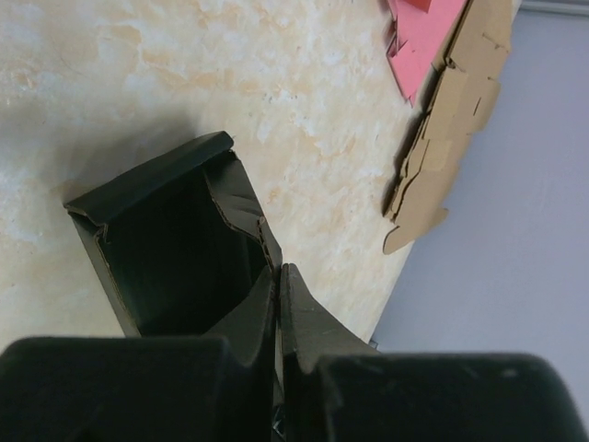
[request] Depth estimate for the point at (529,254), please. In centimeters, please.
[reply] 71.3cm.
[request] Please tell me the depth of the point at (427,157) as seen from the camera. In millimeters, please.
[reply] 565mm.
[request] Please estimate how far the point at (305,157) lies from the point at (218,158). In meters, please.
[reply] 0.129m.
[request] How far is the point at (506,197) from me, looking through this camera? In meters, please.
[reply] 0.740m.
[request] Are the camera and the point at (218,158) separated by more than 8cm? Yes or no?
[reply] Yes.
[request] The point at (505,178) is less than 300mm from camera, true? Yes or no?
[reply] No.
